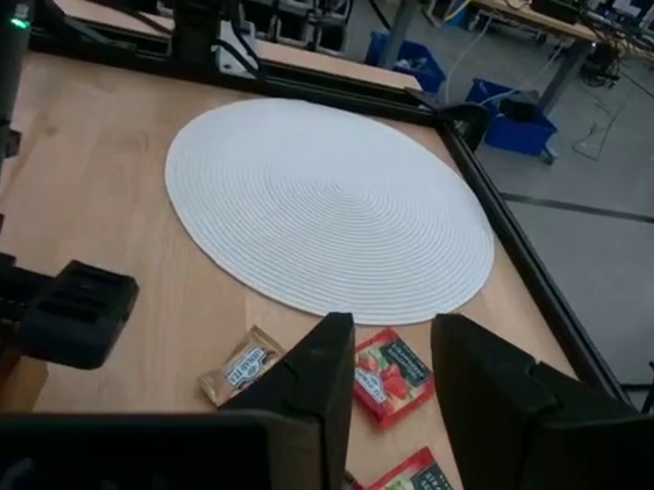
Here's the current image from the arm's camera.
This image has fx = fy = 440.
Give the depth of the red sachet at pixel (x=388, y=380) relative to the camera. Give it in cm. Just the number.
33.1
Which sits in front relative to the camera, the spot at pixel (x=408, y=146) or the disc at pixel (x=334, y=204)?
disc at pixel (x=334, y=204)
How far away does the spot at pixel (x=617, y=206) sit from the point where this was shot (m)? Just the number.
2.530
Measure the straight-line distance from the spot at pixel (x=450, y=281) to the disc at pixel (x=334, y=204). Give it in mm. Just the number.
144
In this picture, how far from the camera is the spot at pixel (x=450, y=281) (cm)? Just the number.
43.5
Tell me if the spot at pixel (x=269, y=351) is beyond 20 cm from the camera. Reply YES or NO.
YES
